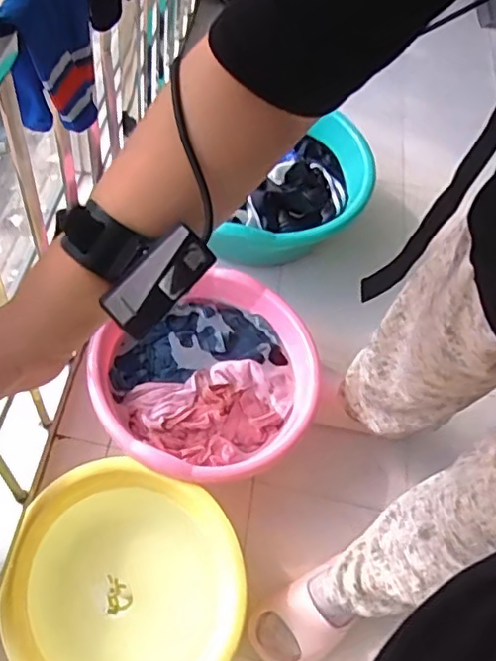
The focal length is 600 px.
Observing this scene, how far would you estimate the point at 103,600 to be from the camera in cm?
107.3

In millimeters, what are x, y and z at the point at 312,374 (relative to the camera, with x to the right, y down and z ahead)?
(116, 81, 1244)

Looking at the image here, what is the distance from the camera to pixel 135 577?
1.11 m

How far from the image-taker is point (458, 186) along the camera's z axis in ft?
1.87

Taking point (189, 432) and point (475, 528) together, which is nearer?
point (475, 528)

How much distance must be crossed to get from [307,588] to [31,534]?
478 mm

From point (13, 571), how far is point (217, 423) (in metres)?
0.44

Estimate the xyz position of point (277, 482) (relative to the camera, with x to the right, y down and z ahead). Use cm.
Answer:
(4.6, 29.2, 124.3)

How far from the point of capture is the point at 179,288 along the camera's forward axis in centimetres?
34.8

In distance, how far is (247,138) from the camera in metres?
0.36

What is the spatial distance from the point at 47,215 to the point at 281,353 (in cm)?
63.0

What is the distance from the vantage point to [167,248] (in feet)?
1.13

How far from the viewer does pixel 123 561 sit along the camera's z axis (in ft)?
3.68

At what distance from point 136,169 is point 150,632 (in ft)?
3.07

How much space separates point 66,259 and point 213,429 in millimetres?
858

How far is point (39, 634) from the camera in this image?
1.01 m

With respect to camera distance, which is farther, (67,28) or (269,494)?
(269,494)

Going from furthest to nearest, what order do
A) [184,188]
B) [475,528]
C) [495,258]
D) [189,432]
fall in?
1. [189,432]
2. [475,528]
3. [495,258]
4. [184,188]

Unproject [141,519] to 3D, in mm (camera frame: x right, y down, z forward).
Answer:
(-213, 357, 1172)

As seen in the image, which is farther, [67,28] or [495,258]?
[67,28]

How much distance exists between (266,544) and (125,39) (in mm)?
1179

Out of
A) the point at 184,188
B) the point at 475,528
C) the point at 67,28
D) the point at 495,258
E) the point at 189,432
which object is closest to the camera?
the point at 184,188

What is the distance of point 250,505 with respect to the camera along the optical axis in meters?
1.22
